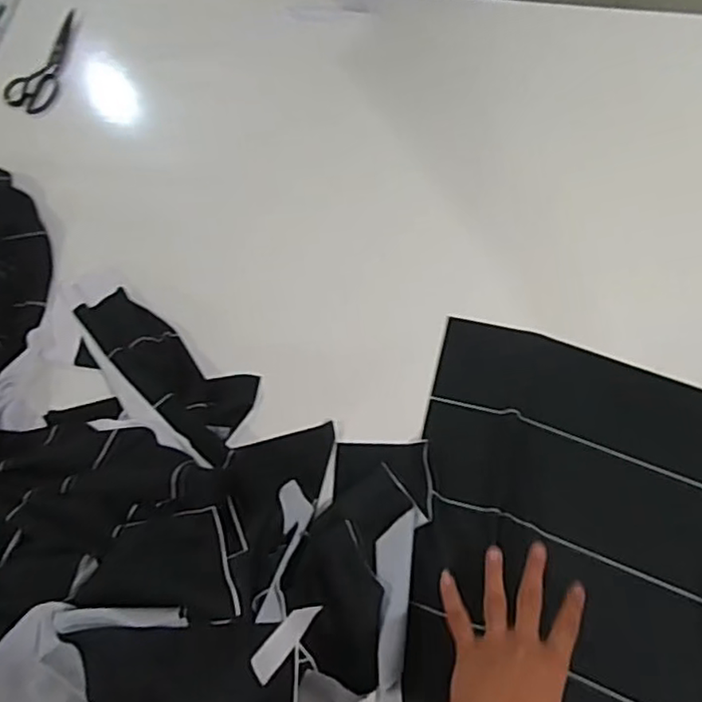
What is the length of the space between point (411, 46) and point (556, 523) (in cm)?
78.0

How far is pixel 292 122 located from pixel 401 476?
636 millimetres

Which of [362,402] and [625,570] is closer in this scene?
[625,570]

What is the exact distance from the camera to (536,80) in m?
1.031

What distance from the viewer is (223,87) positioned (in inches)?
39.10

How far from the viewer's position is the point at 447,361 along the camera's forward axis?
2.255 ft

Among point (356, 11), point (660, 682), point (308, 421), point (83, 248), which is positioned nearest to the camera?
point (660, 682)

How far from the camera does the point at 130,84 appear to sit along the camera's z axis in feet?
3.187

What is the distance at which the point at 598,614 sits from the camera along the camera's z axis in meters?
0.569

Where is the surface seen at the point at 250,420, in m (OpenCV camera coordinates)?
(-0.105, 0.072, 0.675)

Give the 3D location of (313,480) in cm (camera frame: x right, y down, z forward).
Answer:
(-3.7, 12.7, 63.9)

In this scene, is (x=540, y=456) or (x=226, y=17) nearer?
(x=540, y=456)

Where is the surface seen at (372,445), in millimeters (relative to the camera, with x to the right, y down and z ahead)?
(23, 95, 656)

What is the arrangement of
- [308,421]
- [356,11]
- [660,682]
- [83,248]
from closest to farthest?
[660,682], [308,421], [83,248], [356,11]

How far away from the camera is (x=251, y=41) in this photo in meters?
0.997

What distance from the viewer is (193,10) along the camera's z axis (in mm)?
1004

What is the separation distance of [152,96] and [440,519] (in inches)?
30.72

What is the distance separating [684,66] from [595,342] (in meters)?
0.627

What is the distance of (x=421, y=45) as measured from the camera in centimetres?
99.4

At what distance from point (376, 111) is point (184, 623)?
80.5 centimetres

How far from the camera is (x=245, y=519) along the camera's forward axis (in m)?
0.595

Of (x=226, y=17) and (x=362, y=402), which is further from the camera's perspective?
(x=226, y=17)

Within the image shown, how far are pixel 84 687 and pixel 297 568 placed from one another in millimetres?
207
